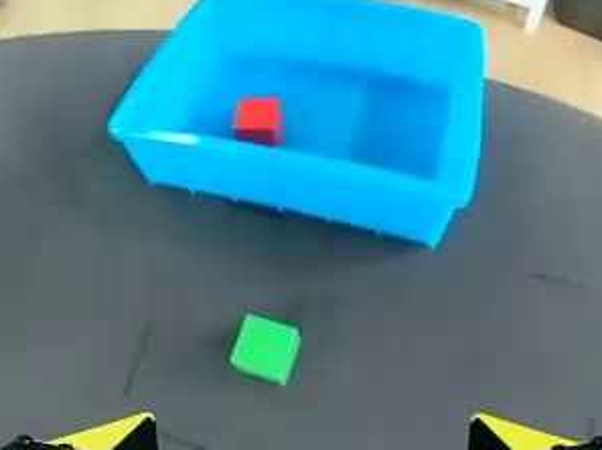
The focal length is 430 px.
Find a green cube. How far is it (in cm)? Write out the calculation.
Location: (266, 343)
Opposite edges: (237, 338), (294, 358)
Size in pixels = √((294 - 237)² + (358 - 338)²) = 60 px
Actual size ≈ 3.3 cm
Depth = focal length · actual size / size in pixels = 430 · 3.3 / 60 = 23.6 cm
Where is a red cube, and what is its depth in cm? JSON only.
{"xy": [258, 120], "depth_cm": 28.5}
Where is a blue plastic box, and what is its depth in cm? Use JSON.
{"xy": [380, 80], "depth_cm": 33.4}
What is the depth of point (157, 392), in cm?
24.9
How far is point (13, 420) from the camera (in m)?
0.237
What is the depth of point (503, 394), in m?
0.245
